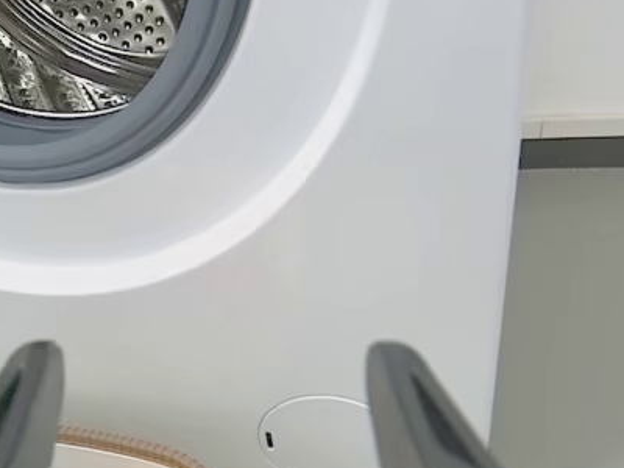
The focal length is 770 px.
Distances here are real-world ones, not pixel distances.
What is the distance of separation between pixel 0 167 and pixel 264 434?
10.91 inches

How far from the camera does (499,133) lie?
425 mm

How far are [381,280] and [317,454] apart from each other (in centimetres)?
17.9

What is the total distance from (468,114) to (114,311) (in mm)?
271

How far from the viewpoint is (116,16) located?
31.98 inches

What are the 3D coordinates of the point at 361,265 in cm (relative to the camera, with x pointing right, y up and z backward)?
(2.9, -2.0, -48.3)

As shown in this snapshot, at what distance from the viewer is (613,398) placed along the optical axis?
0.732 meters

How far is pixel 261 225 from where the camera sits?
18.77 inches

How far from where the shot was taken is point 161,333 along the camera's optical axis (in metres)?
0.540

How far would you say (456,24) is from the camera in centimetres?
39.7

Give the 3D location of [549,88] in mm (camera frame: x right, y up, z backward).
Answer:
(289, 178, -1027)

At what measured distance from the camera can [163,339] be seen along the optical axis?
543mm

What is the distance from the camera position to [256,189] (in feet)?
1.576

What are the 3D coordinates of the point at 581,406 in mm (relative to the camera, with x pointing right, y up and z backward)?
(243, -158, -728)

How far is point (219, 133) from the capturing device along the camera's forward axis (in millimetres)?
469
